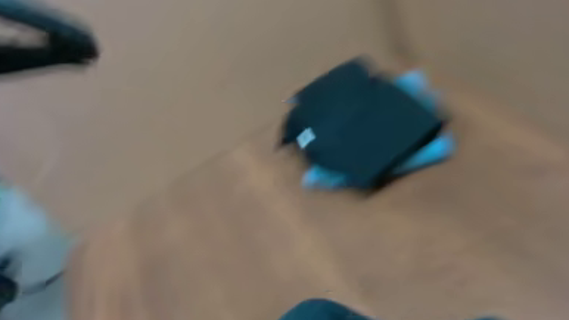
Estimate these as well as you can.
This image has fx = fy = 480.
Q1. Work out how far the point at (65, 81) is from the point at (229, 316). (Unit: cm)
A1. Approximately 48.9 centimeters

Q2. Work out how far the point at (454, 30) is from the point at (279, 101). (Unit: cm)
A2. Approximately 38.6 centimeters

Q3. Work out how far the point at (162, 74) is from the point at (78, 74). (Unit: cm)
A3. Approximately 13.8 centimeters

Q4. From the camera, how far is the point at (279, 101)? (Unit: cm)
A4. Approximately 101.3 centimeters

Q5. Along the optical axis, what's the offset from the point at (229, 316) to the point at (109, 214)? (Unit: cm)
A5. Approximately 31.9 centimeters

Q6. I'd like the distance from the camera to the point at (454, 30). (Unit: cm)
A6. Approximately 77.5 centimeters

Q7. How far off is the point at (65, 81) from whoever took this picture? (Unit: cm)
A7. Approximately 84.9 centimeters

